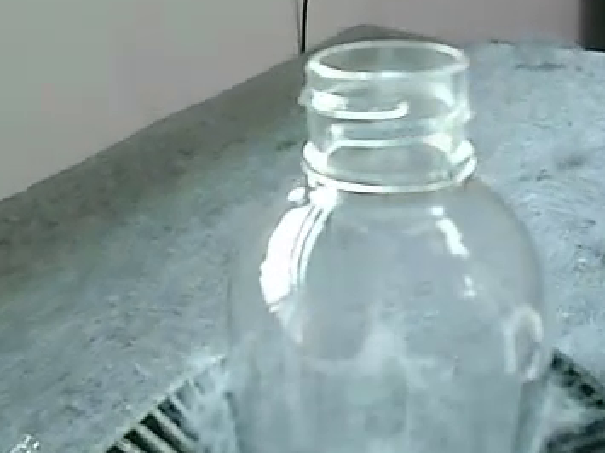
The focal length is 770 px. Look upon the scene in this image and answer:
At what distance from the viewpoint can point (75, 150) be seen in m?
0.56

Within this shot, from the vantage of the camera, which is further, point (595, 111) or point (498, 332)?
point (595, 111)

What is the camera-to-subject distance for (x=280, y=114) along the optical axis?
1.924 feet

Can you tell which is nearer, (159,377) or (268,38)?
(159,377)

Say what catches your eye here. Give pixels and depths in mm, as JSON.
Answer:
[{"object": "open bottle", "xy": [392, 401], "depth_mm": 105}]

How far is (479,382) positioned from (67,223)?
16.03 inches

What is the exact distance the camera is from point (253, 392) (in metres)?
0.11

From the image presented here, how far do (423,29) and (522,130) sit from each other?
0.37 metres

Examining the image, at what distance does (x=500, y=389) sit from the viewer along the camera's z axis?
10.5cm

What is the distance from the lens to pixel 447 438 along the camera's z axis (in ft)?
0.34

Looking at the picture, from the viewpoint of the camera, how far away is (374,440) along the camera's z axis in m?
0.11

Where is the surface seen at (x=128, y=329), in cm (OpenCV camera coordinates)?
(-8.4, 5.0, 37.2)

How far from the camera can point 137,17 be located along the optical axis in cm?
56.9

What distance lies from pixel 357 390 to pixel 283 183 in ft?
1.26

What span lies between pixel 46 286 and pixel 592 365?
0.907 ft

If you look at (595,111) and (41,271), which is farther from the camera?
(595,111)

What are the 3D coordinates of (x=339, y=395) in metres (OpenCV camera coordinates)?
(0.005, 0.023, 0.106)

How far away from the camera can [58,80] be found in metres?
0.53
